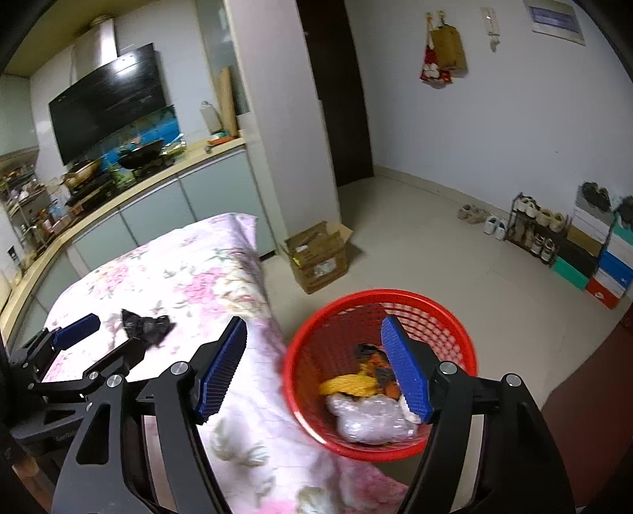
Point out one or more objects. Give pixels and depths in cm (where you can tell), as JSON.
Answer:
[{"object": "red basket", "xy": [309, 395]}, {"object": "clear plastic wad", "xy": [367, 419]}, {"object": "cardboard box", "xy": [320, 257], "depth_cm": 117.0}]

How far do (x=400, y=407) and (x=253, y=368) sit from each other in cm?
18.6

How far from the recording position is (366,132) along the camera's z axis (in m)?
2.14

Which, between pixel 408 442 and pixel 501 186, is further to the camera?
pixel 501 186

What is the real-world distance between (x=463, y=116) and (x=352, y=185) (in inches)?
49.39

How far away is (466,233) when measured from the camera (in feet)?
4.52

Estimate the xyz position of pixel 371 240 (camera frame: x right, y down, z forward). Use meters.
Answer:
(0.361, -0.118, 1.510)

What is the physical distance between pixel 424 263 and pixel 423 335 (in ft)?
3.52

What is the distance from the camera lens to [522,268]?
103.0 cm

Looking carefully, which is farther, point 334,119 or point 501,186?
point 334,119

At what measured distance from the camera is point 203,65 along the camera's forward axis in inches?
45.26

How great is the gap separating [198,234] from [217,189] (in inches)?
30.72

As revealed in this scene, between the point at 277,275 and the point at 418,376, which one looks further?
the point at 277,275

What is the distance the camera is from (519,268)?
1036 mm

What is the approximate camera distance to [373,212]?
5.850ft

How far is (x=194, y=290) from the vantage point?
0.34 metres

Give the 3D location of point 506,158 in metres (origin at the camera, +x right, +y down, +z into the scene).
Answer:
(1.298, -0.687, 1.157)

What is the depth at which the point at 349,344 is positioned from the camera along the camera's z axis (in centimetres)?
33.8
